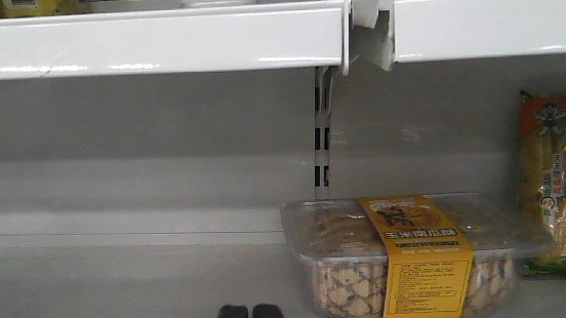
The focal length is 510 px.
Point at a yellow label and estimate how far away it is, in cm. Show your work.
Pixel: (430, 252)
Edge pixels: (389, 263), (471, 249)
Size in pixels = √((471 - 389)² + (263 - 249)²) = 83 px
Real size ≈ 7.2 cm
Distance from the camera = focal length × real size / size in pixels = 510 × 7.2 / 83 = 44.2 cm
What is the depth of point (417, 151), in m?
0.628
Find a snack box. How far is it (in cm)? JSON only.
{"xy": [336, 242], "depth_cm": 48.7}
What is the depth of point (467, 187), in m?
0.638
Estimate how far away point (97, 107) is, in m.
0.647
